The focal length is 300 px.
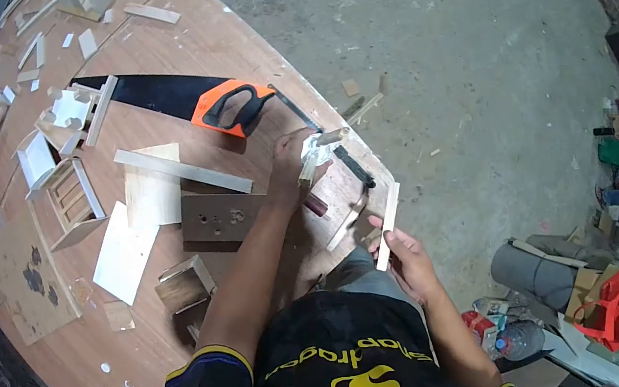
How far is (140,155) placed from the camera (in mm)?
584

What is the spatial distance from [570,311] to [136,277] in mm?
1655

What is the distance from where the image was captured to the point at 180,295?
21.29 inches

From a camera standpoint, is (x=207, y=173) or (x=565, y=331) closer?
(x=207, y=173)

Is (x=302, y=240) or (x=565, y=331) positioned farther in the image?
(x=565, y=331)

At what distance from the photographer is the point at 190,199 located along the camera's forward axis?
0.60 meters

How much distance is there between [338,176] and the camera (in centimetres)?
64.0

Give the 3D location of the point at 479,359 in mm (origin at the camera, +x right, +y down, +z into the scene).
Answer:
(260, 248, 353)

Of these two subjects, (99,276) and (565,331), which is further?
(565,331)

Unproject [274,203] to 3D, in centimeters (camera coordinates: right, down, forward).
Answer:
(-5.8, 1.7, 50.7)

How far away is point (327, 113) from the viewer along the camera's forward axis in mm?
630

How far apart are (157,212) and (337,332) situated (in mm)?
440

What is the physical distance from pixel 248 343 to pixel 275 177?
11.07 inches

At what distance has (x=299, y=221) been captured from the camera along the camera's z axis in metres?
0.64

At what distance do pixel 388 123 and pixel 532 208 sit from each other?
46.50 inches

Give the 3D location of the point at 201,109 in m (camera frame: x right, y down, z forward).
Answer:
(-0.223, -0.179, 0.584)

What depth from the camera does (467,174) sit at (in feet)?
5.09

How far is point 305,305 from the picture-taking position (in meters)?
0.53

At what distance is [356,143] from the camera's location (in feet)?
2.12

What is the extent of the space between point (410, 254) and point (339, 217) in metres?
0.22

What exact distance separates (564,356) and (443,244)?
138.3 cm
